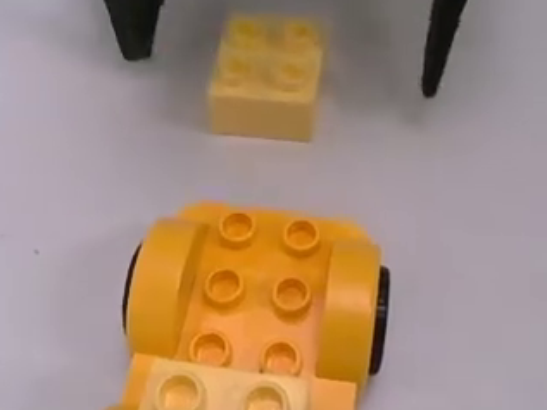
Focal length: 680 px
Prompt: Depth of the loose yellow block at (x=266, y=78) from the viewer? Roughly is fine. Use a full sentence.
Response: In this image, the depth of the loose yellow block at (x=266, y=78) is roughly 20 centimeters.

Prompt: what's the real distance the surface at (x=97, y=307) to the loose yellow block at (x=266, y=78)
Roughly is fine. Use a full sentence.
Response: From the surface at (x=97, y=307) to the loose yellow block at (x=266, y=78) it is 8 centimeters.

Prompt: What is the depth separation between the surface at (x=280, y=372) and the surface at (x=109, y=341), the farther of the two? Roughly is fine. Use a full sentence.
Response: Measured from the camera, the surface at (x=109, y=341) sits behind the surface at (x=280, y=372) by 3 centimeters.

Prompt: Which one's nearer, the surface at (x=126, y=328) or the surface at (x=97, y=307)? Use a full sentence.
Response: In the comparison between the surface at (x=126, y=328) and the surface at (x=97, y=307), the closer to the camera is the surface at (x=126, y=328).

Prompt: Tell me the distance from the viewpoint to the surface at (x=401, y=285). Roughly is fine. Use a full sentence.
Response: Looking through the camera, the surface at (x=401, y=285) is about 18 centimeters away.

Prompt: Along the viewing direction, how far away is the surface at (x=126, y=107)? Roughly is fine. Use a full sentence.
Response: The range from the camera to the surface at (x=126, y=107) is 22 centimeters.

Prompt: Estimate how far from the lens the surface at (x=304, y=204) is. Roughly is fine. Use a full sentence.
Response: Seen from the camera, the surface at (x=304, y=204) lies at a depth of 20 centimeters.

